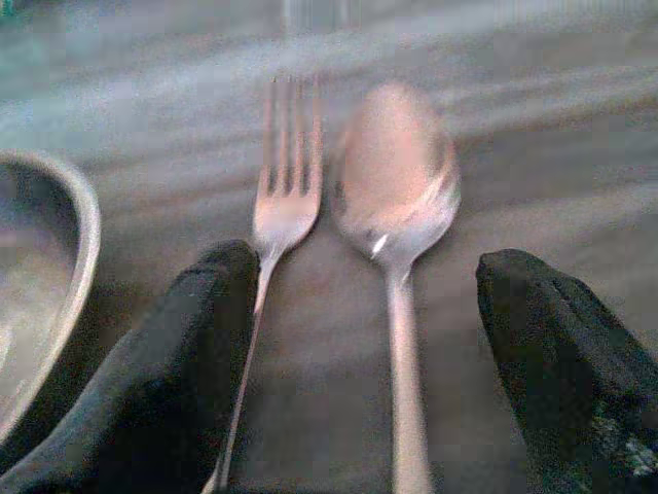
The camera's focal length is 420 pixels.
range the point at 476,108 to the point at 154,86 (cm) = 15.9
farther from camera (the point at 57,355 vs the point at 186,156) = point at 186,156
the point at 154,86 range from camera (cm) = 21.5
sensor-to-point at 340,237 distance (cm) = 12.6
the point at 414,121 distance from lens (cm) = 12.1
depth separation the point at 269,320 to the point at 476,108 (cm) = 5.0
